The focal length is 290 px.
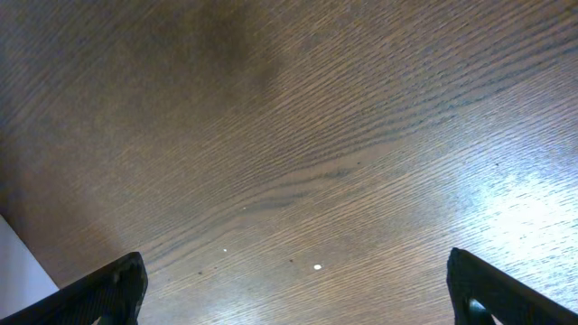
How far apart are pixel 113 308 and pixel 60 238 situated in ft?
0.92

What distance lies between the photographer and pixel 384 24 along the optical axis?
0.18 meters

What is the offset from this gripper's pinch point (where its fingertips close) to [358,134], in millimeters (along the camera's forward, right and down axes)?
(108, 50, -53)

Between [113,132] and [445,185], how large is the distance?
25.8 cm

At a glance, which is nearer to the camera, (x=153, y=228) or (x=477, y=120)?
(x=477, y=120)

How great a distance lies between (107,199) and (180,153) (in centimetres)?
9.0

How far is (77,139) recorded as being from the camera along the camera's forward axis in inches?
9.76

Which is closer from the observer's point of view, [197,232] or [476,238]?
[476,238]

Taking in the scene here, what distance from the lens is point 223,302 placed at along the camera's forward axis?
270 millimetres

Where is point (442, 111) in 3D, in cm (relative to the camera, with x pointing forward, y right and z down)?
(18.8, 10.1, -3.2)

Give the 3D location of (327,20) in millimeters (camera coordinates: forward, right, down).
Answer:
(185, 26, -90)

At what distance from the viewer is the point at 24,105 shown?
248 millimetres

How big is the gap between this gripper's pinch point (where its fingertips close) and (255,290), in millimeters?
184

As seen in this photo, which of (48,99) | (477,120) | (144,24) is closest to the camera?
(477,120)

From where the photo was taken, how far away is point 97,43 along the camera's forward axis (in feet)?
0.72

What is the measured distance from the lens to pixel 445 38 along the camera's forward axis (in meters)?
0.18

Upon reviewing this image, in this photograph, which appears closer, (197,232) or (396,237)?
(396,237)

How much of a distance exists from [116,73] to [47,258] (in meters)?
0.22

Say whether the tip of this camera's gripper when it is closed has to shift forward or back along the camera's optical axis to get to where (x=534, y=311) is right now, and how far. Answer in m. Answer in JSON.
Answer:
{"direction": "back", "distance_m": 0.035}

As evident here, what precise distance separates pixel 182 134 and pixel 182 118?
0.01 meters

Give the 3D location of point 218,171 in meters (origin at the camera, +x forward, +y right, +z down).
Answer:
(0.232, -0.054, 0.008)

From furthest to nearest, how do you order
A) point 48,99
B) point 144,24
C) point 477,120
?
1. point 48,99
2. point 144,24
3. point 477,120

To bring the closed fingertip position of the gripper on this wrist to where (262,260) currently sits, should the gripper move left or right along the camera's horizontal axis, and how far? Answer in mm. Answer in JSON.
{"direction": "left", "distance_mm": 20}

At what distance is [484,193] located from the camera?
7.81 inches

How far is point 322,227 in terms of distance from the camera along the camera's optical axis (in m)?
0.23

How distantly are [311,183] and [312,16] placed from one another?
0.11 m

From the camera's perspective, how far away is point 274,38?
0.19 metres
